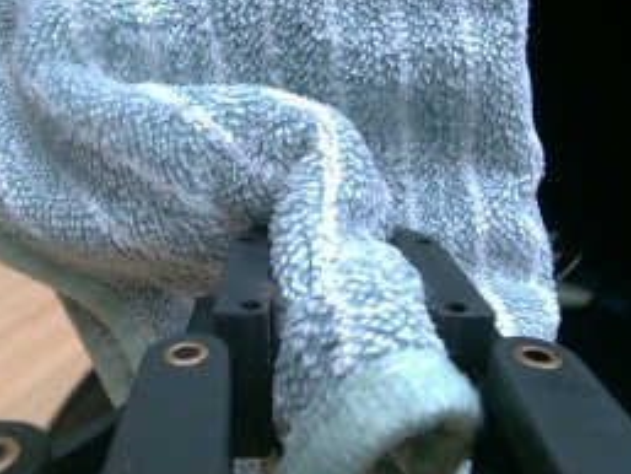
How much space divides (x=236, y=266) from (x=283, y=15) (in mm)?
69

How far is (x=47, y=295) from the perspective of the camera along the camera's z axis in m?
0.421

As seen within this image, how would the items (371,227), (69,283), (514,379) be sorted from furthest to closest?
1. (69,283)
2. (371,227)
3. (514,379)

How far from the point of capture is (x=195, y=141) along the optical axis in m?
0.102

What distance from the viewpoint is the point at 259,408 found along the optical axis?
0.253 ft

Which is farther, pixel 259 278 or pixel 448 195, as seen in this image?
pixel 448 195

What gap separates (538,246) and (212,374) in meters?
0.093

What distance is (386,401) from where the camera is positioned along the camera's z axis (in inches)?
2.61

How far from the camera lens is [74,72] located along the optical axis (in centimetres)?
11.1

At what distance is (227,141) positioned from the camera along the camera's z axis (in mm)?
102

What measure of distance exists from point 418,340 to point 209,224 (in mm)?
52

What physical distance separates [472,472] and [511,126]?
8.3 centimetres

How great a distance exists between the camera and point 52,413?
0.326 m

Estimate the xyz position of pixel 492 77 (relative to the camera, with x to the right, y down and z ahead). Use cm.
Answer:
(3.9, -3.6, 12.2)

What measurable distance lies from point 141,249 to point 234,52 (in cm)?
5.2

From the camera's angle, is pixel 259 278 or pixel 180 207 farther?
pixel 180 207

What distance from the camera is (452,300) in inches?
3.26

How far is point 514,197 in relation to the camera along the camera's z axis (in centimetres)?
13.1

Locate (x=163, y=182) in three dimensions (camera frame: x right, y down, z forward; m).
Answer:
(-0.031, -0.011, 0.105)

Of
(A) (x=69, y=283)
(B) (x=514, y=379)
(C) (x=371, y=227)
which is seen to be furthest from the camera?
(A) (x=69, y=283)

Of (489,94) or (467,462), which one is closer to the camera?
(467,462)

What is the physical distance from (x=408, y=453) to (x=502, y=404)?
0.016 m

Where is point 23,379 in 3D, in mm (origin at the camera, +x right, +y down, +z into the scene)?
(-197, 96, 344)
